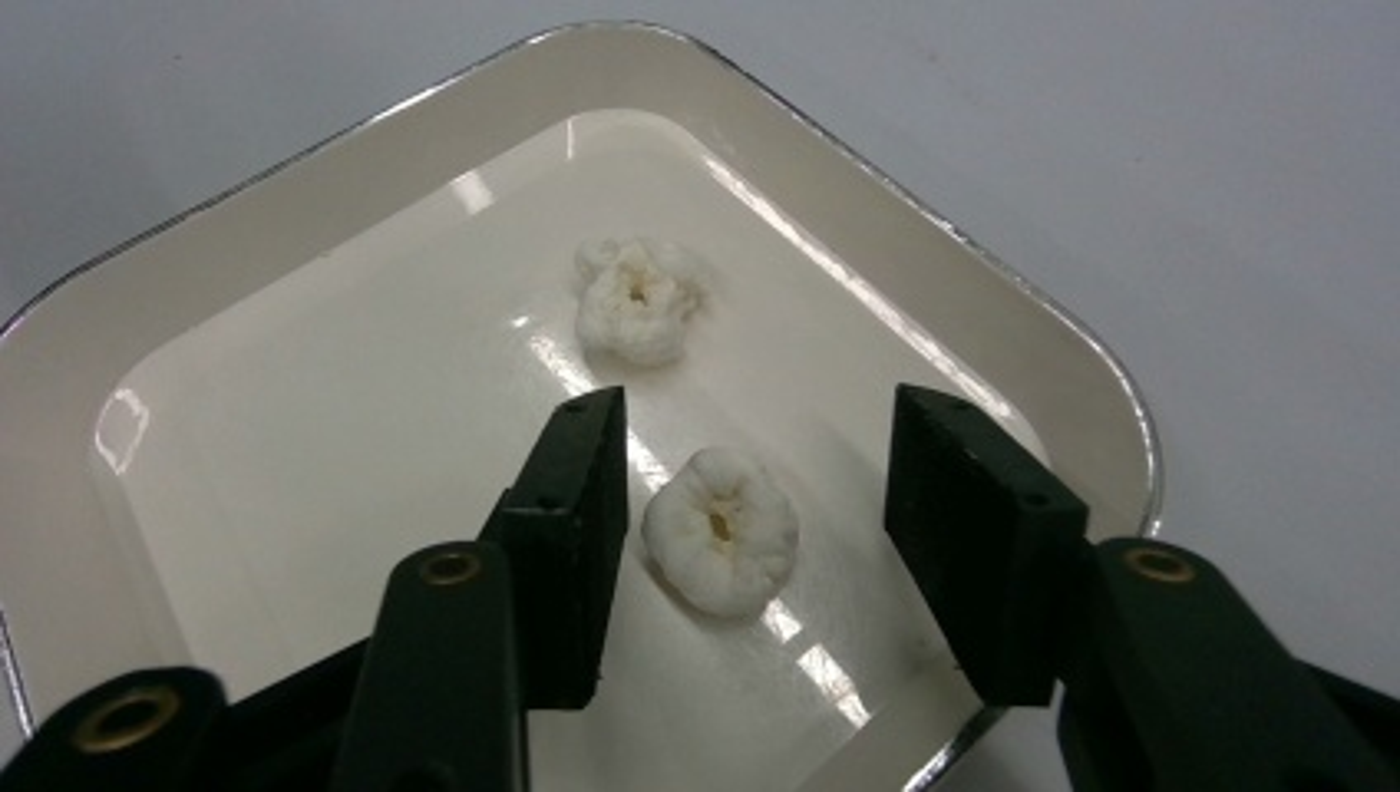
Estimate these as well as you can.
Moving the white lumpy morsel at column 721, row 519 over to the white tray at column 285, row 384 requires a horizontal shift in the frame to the left.
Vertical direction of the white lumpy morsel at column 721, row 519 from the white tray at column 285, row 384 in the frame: down
